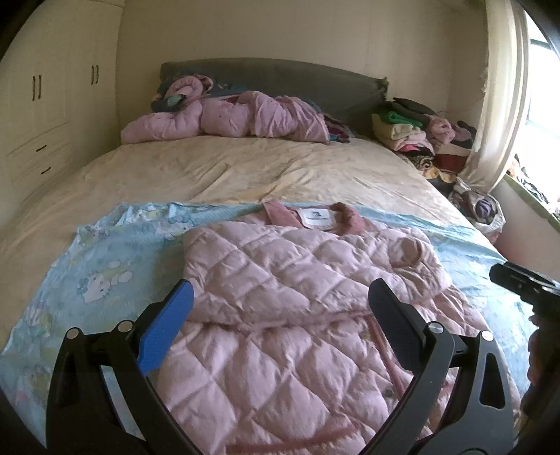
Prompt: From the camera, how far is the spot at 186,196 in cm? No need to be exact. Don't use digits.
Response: Fifty-nine centimetres.

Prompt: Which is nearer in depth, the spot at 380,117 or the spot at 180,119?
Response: The spot at 180,119.

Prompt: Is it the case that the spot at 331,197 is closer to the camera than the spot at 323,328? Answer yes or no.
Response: No.

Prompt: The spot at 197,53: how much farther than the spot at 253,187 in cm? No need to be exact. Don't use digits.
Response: Eighty centimetres.

